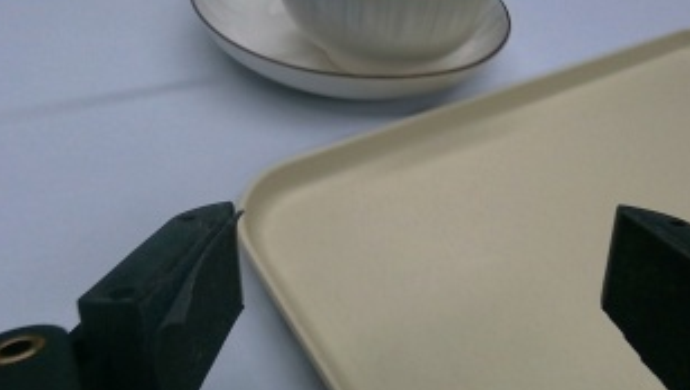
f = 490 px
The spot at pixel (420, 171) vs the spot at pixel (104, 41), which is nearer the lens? spot at pixel (420, 171)
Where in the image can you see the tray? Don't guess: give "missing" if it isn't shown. (527, 218)
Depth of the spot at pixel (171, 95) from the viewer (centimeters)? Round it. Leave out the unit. 25
